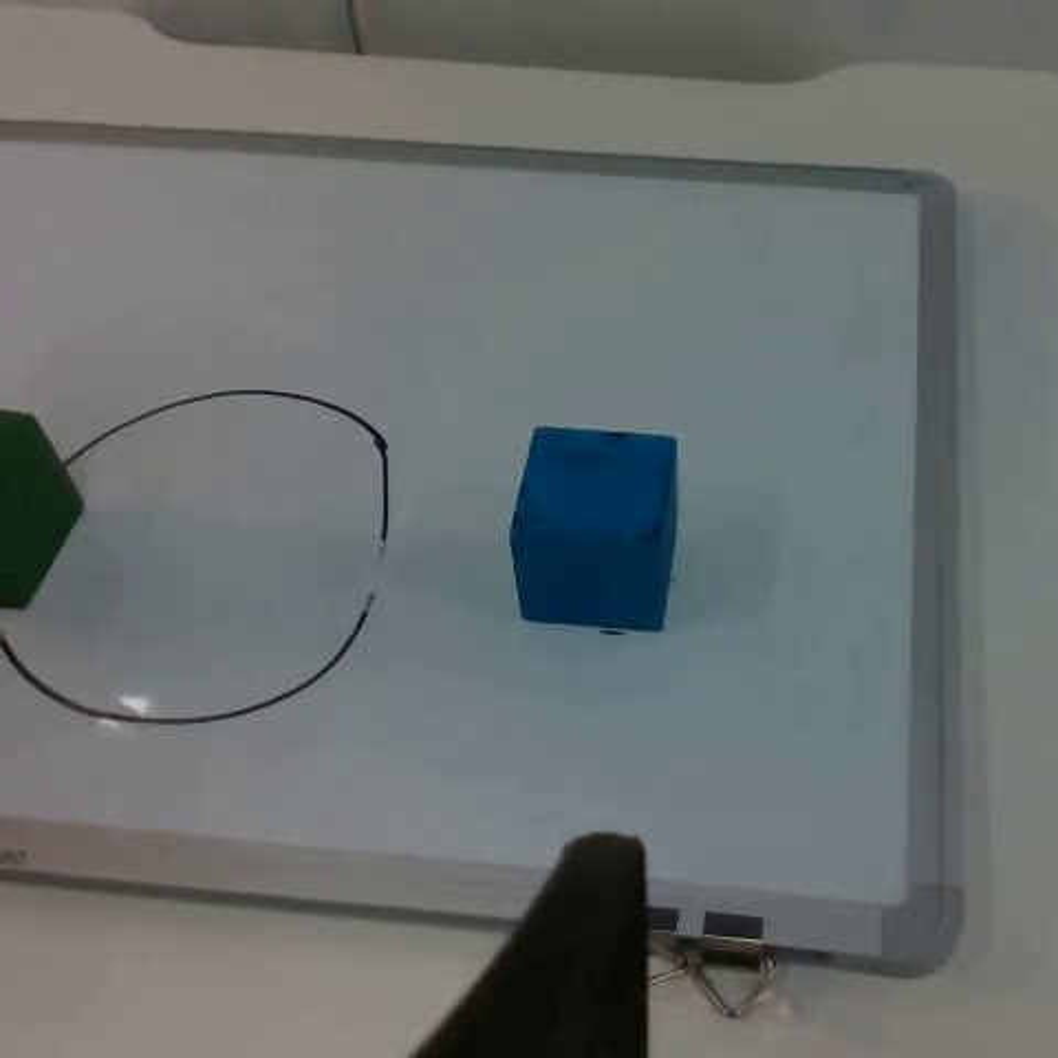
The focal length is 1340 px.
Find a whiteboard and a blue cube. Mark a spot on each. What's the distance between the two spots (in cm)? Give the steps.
Whiteboard: pixel (463, 303), depth ≈ 57.9 cm
Blue cube: pixel (596, 512), depth ≈ 43.1 cm
Offset across the image ≈ 11.8 cm
Depth offset = 57.9 - 43.1 = 14.8 cm
Straight-line distance = √(offset across the image² + depth offset²) = √(11.8² + 14.8²) = 18.9 cm
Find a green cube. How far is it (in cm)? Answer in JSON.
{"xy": [40, 505], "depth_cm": 46.0}
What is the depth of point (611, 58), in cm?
74.5
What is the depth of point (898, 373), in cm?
54.9
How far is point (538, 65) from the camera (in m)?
0.75
